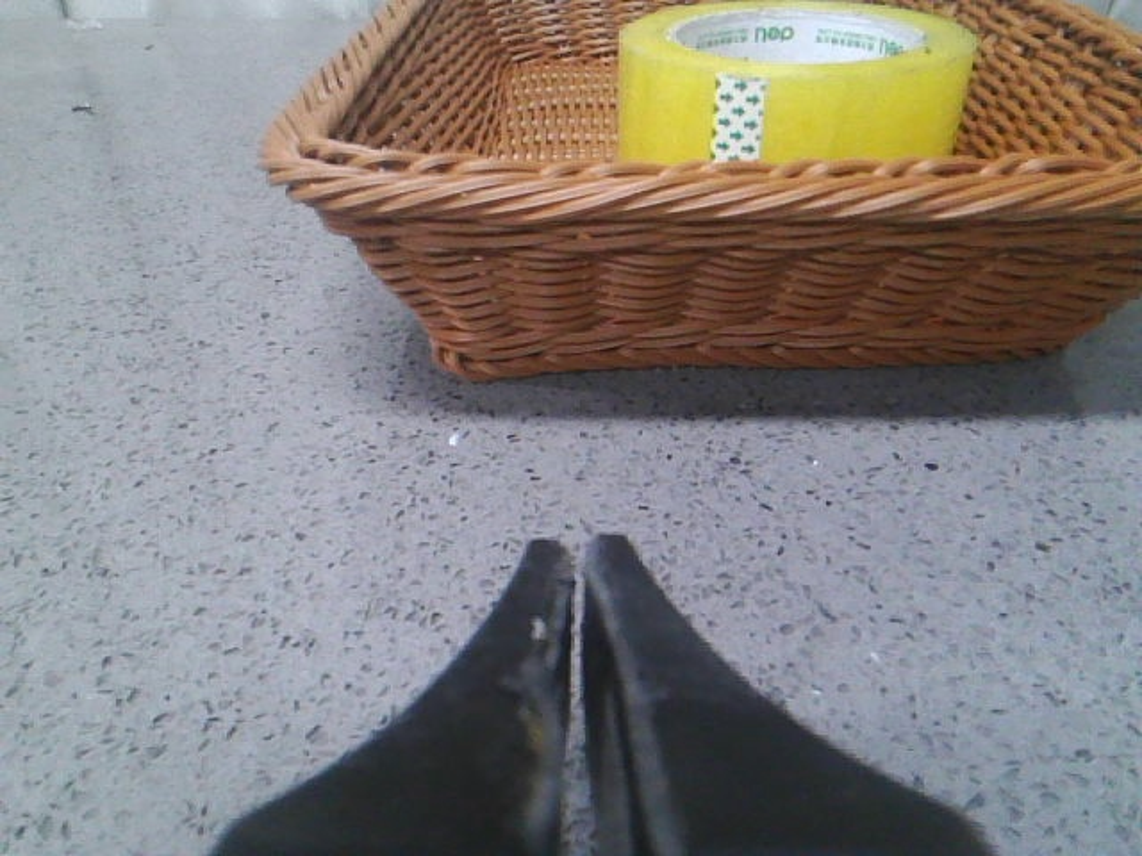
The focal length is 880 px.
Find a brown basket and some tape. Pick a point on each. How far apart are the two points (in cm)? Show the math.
Brown basket: at (905, 284), depth: about 20.5 cm
Tape: at (775, 81), depth: about 24.1 cm
Offset across the image: about 6.4 cm
Depth offset = 24.1 - 20.5 = 3.6 cm
Straight-line distance = sqrt(offset across the image^2 + depth offset^2) = sqrt(6.4^2 + 3.6^2) = 7.3 cm
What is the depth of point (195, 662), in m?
0.17
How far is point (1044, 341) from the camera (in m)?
0.23
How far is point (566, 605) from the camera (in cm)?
9.2
